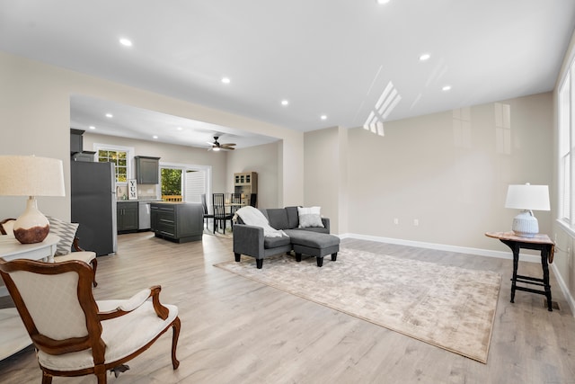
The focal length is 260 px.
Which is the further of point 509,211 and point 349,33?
point 509,211

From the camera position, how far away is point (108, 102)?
4113mm

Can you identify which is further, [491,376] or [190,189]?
[190,189]

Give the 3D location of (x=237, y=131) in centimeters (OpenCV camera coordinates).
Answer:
(-116, -140, 606)

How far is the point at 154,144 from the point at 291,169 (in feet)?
14.8

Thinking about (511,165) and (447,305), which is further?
(511,165)

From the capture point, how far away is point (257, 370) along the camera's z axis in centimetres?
172

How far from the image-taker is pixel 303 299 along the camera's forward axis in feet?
9.39

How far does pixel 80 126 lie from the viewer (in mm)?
6184

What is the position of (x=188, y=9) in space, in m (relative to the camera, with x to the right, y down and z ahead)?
(-0.92, -1.68, 2.40)

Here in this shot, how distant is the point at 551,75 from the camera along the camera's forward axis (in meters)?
3.70

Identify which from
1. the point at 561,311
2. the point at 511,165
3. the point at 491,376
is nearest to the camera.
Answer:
the point at 491,376

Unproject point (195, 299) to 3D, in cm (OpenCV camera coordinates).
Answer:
(-100, 117, 282)

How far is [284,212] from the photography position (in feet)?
16.8

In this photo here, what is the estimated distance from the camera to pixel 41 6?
2.37m

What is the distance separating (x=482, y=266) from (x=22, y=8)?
6.45 metres

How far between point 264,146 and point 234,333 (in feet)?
22.6

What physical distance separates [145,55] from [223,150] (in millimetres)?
6620

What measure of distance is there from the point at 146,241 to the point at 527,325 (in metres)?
6.67

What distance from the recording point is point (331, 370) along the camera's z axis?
1.73 meters

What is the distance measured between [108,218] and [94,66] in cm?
257

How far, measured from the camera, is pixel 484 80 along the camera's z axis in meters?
3.85

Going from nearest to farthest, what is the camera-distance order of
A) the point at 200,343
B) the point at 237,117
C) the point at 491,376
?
1. the point at 491,376
2. the point at 200,343
3. the point at 237,117
